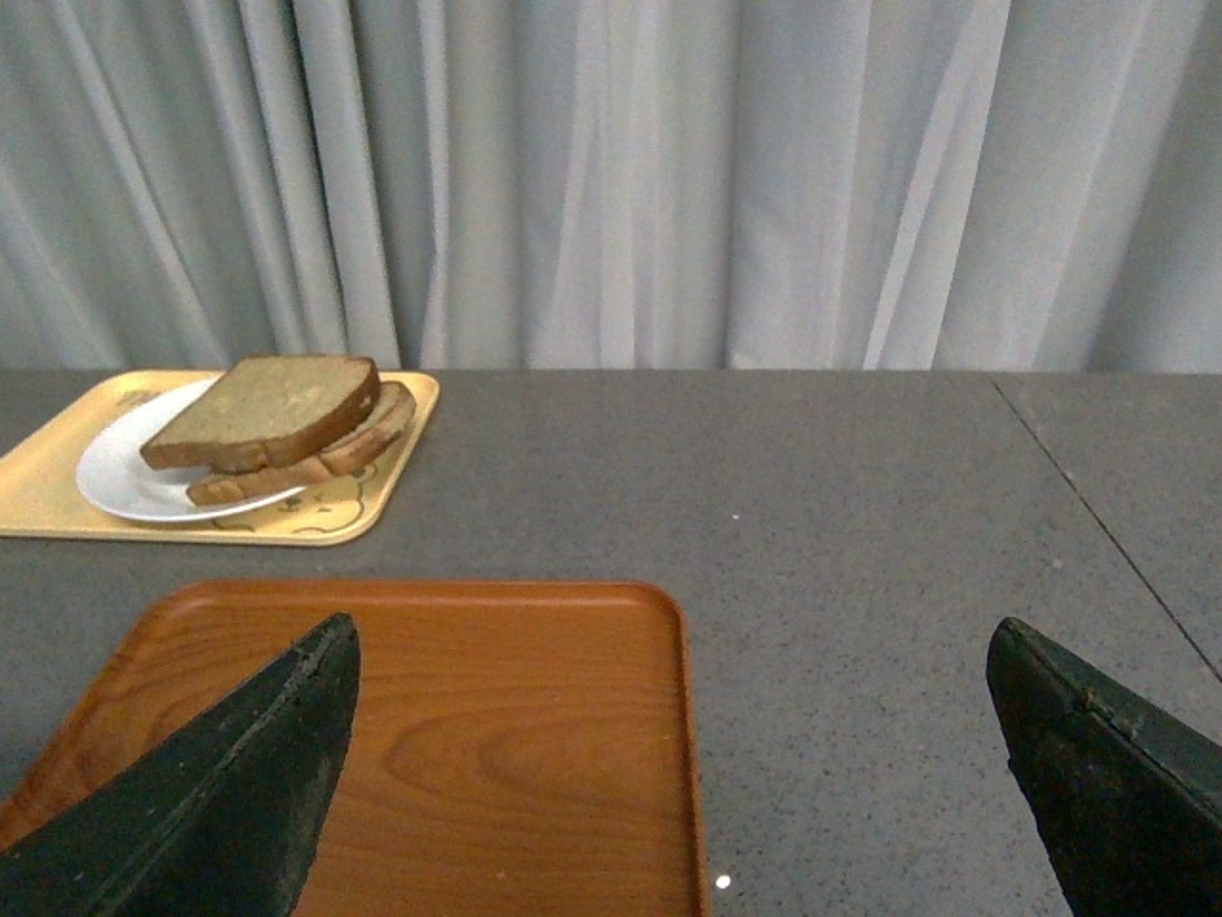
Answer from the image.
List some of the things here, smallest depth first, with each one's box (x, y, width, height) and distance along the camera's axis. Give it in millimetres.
- brown wooden tray: [0, 581, 708, 336], 363 mm
- bread slice: [139, 355, 241, 119], 504 mm
- bread slice: [187, 382, 229, 124], 530 mm
- white plate: [76, 378, 228, 145], 546 mm
- yellow tray: [0, 371, 439, 175], 549 mm

